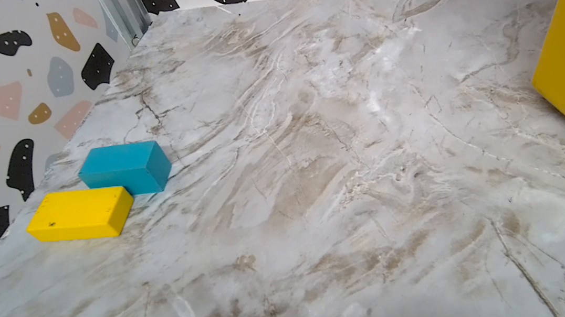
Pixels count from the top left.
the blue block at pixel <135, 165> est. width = 3.0 cm
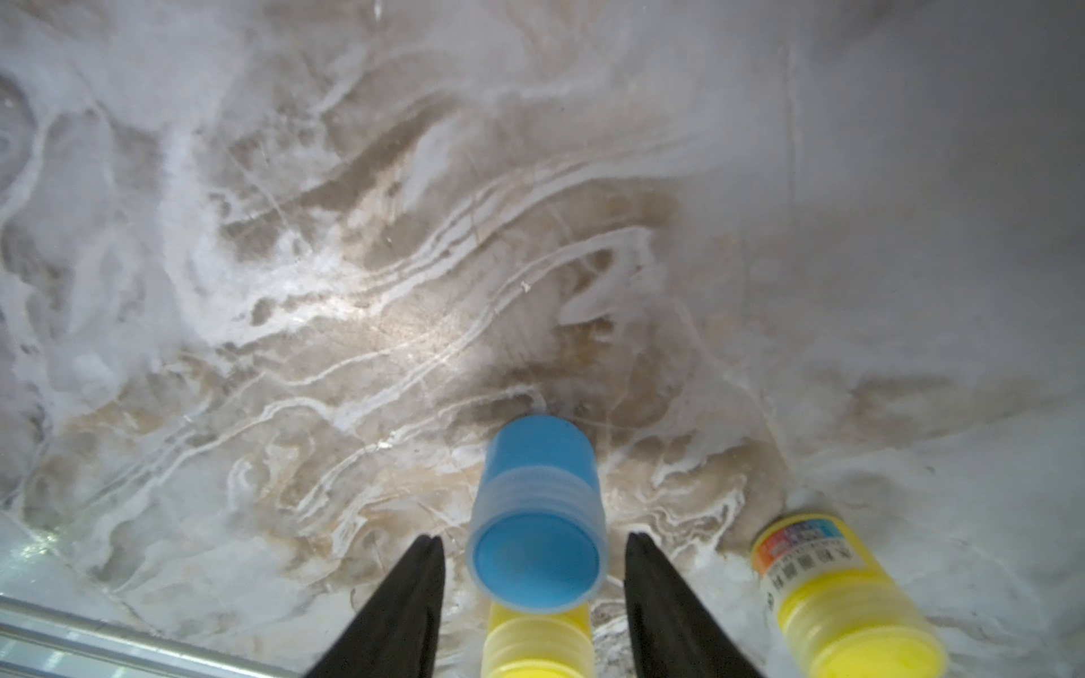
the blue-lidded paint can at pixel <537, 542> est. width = 3.1 cm
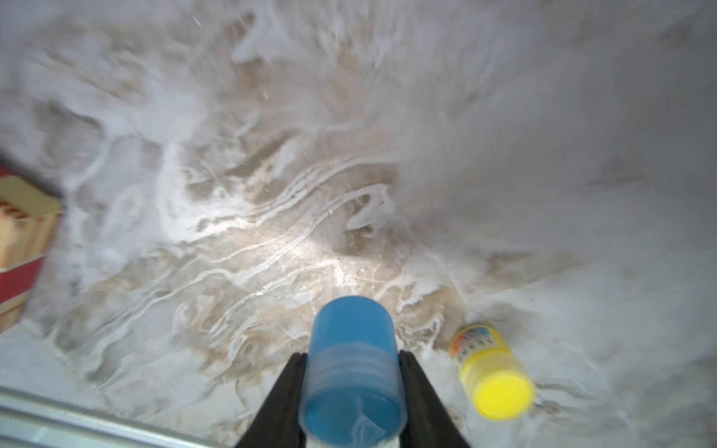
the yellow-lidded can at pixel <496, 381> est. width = 3.2 cm
